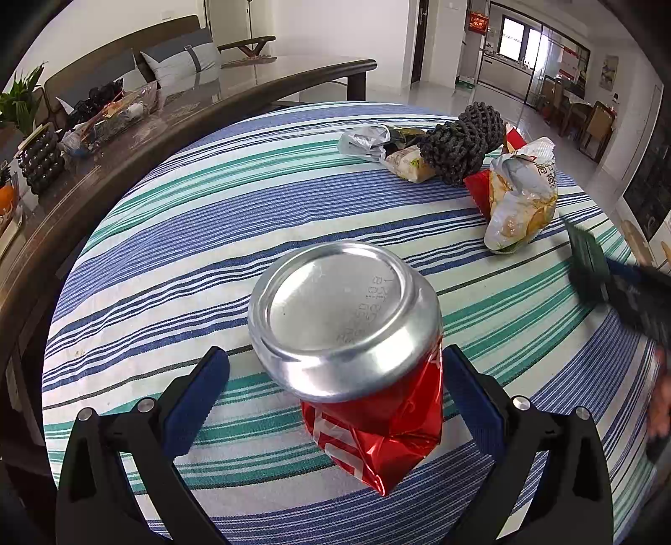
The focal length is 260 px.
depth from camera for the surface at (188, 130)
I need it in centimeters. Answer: 25.3
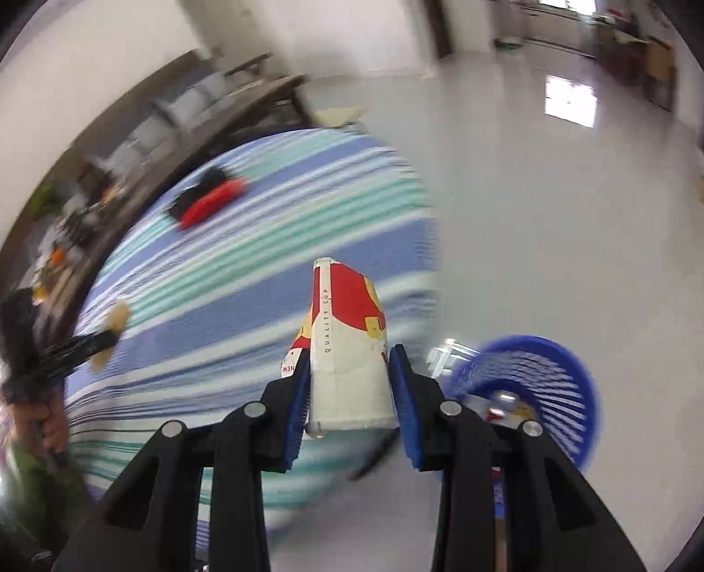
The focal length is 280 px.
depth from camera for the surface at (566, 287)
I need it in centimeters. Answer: 57.8
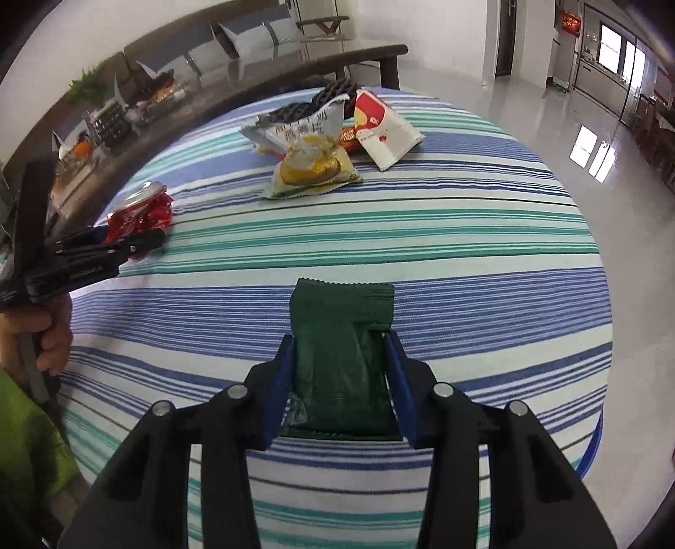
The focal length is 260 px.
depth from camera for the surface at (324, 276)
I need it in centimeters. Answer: 17.4
